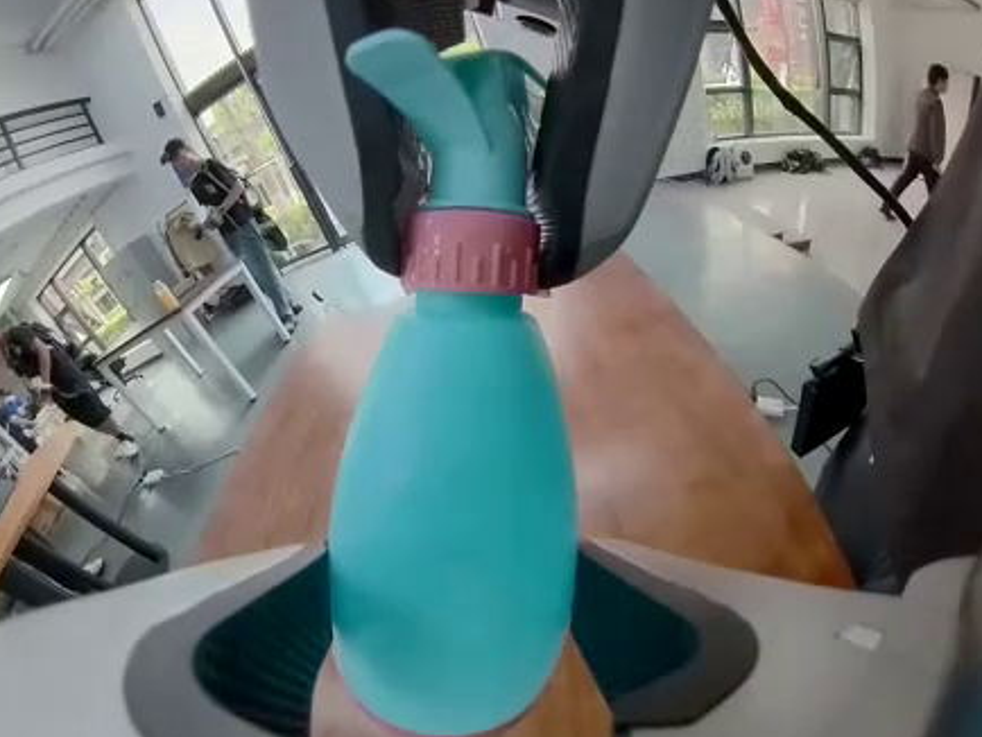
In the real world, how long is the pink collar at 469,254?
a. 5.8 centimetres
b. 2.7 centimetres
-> b.
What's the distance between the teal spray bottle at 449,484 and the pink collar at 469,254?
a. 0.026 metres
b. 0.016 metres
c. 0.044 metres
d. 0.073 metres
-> c.
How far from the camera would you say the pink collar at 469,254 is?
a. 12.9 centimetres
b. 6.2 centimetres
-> b.
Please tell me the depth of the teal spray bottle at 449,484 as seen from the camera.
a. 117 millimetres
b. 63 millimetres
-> b.
